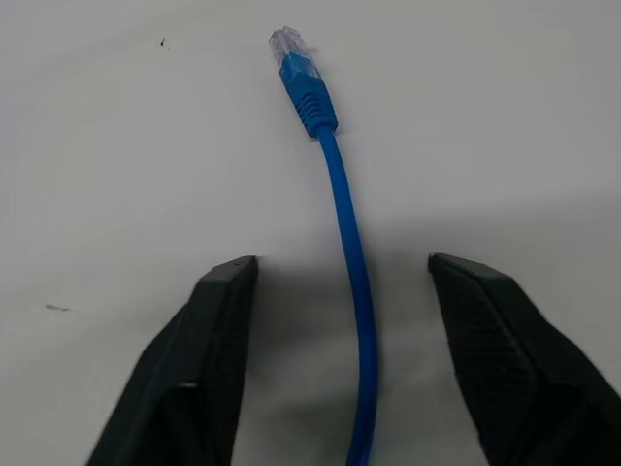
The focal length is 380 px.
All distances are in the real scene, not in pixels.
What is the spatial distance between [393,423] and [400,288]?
0.108 ft

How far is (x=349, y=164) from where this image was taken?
0.116 m

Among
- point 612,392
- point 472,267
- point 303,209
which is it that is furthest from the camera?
point 303,209

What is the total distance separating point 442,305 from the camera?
8.8 centimetres

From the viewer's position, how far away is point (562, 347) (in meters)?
0.062

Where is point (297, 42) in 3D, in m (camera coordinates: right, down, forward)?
(-0.003, -0.062, 0.123)

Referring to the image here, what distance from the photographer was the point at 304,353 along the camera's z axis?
0.312 ft

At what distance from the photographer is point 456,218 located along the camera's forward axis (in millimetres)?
109

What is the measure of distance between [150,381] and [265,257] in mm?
48

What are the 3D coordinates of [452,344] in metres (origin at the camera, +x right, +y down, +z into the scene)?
(0.033, 0.025, 0.085)

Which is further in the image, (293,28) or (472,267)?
(293,28)

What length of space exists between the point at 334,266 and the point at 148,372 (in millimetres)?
55

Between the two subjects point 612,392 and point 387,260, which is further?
point 387,260

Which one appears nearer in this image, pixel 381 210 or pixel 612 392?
pixel 612 392

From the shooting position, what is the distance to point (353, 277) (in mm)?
97

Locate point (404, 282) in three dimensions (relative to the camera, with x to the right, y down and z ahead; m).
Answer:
(0.026, 0.013, 0.102)

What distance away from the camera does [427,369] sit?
0.095 metres

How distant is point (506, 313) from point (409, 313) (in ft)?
0.111

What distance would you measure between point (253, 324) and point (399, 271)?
0.041 metres

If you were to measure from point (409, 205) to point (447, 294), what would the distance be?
32 mm

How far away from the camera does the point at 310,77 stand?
0.366ft

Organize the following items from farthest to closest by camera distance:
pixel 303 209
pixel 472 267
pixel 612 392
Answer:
pixel 303 209
pixel 472 267
pixel 612 392

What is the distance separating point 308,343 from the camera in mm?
96
